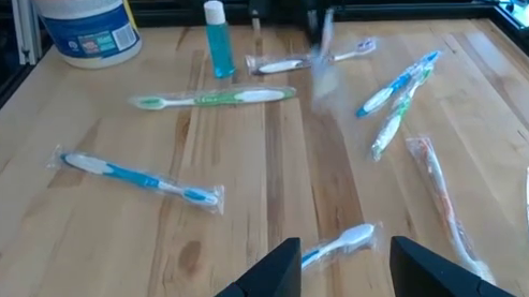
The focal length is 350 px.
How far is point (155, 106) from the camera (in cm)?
41.4
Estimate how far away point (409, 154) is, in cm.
37.5
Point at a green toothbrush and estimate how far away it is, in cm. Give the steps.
Pixel: (252, 93)
Endpoints: (131, 103), (295, 91)
Span in pixels = sqrt((295 - 131)**2 + (103 - 91)**2) = 164 px
Physical span ~ 20.2 cm
Depth = focal length * physical span / span in pixels = 350 * 20.2 / 164 = 43.1 cm
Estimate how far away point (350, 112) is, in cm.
42.4
